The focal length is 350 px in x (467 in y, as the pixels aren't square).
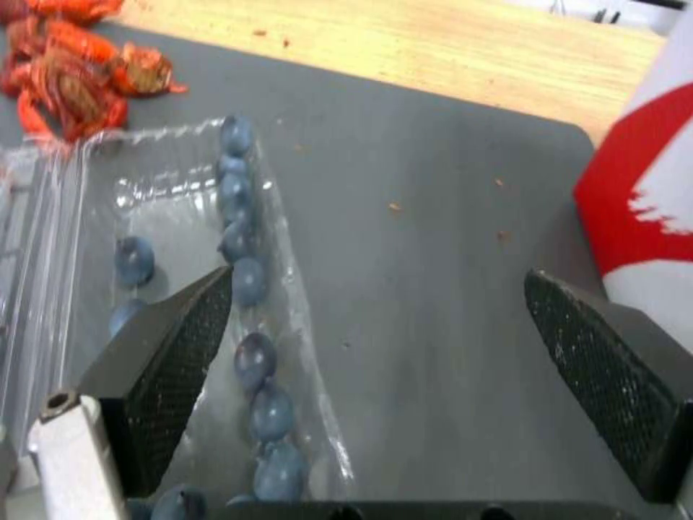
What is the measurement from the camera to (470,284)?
0.212m

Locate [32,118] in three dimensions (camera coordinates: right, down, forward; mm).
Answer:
(-209, -74, 231)

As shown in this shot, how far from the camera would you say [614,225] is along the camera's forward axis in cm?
20.9

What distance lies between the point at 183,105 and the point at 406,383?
0.235m

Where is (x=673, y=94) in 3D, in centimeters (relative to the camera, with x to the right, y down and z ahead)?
(17.1, -6.8, 18.2)

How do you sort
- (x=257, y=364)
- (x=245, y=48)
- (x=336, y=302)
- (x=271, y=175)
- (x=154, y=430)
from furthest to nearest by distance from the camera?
1. (x=245, y=48)
2. (x=271, y=175)
3. (x=336, y=302)
4. (x=257, y=364)
5. (x=154, y=430)

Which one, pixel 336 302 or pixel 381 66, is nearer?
pixel 336 302

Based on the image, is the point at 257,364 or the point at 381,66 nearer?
the point at 257,364

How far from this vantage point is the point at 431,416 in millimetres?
169

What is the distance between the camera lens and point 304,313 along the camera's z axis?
19.2 cm

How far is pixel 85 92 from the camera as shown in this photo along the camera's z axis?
0.780 feet

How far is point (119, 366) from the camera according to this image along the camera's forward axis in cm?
7.4

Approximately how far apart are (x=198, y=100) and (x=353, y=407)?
0.744 feet

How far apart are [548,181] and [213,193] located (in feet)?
0.819

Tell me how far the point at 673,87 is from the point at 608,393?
0.579 ft

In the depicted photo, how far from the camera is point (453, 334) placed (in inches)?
7.61

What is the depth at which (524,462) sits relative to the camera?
0.162 m

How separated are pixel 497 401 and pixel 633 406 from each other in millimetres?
105

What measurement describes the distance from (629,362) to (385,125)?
238 mm

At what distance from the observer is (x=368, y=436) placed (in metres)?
0.162

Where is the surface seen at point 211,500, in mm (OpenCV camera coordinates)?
(-55, 72, 143)

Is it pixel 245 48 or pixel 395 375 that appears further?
pixel 245 48

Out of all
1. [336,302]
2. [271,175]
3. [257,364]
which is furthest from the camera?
[271,175]
